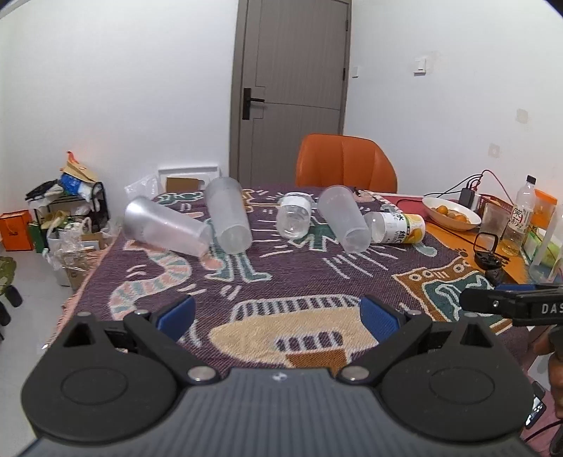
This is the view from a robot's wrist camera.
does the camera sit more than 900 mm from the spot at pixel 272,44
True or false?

true

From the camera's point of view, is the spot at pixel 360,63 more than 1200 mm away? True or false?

true

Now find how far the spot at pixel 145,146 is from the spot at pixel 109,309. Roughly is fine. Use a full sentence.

Going straight from the spot at pixel 109,309 to the spot at pixel 145,146 covers 1686 mm.

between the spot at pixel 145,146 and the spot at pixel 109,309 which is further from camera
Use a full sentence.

Of the spot at pixel 145,146 and the spot at pixel 109,309, the more distant from the viewpoint is the spot at pixel 145,146.

